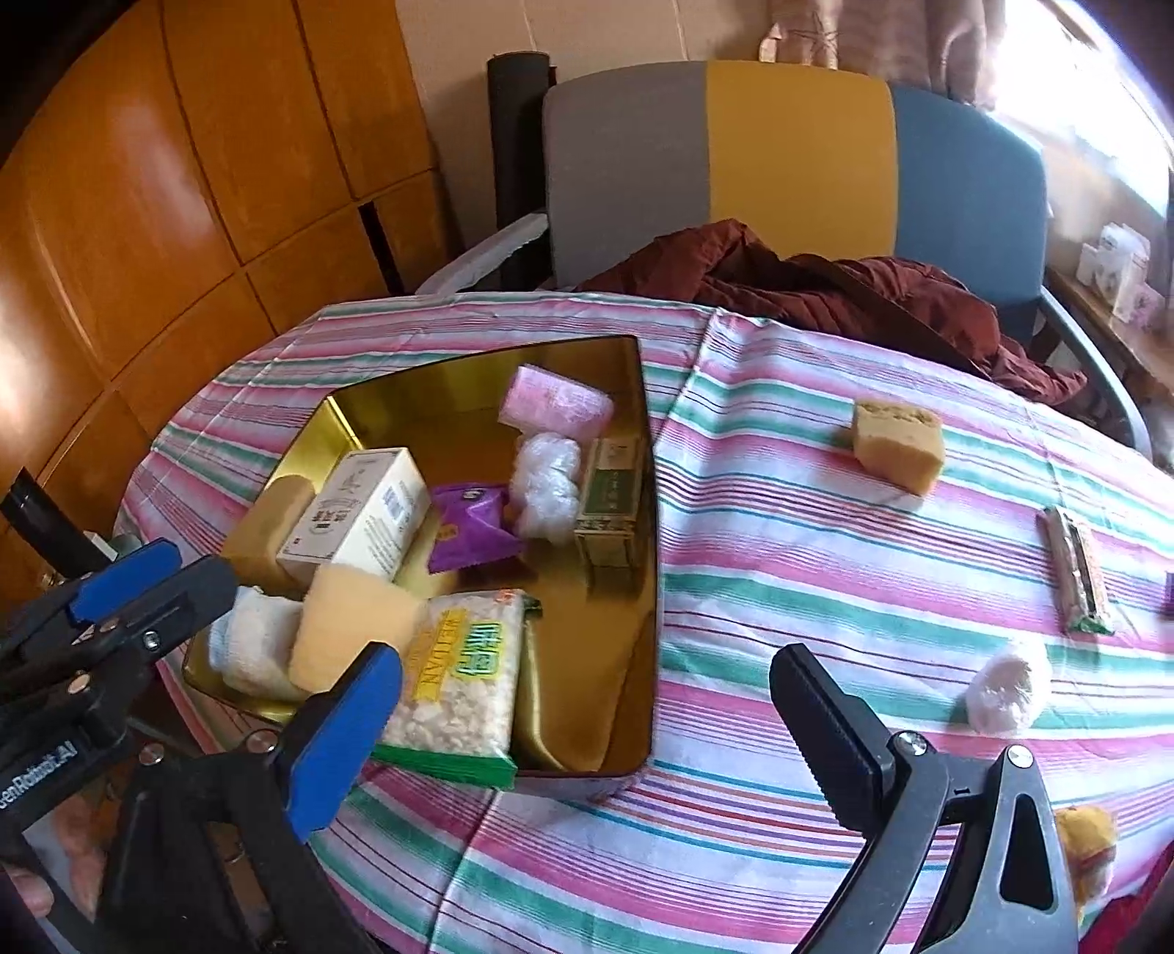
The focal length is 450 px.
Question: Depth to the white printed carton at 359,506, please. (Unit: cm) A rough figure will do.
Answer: 23 cm

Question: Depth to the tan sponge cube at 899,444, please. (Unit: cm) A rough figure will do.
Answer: 23 cm

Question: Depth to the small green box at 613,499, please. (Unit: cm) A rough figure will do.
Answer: 23 cm

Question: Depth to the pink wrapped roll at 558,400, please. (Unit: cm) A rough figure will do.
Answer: 26 cm

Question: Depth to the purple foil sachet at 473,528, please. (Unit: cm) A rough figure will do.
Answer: 24 cm

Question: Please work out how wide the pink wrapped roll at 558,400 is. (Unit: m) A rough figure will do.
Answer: 0.04 m

